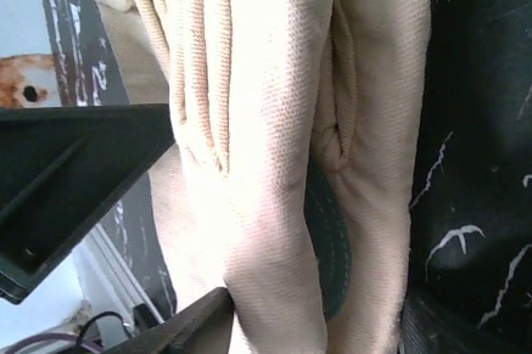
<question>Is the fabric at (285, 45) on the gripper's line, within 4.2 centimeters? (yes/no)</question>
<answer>no</answer>
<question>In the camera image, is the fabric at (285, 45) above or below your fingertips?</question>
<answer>above</answer>
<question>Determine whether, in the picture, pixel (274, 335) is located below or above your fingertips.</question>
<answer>below</answer>
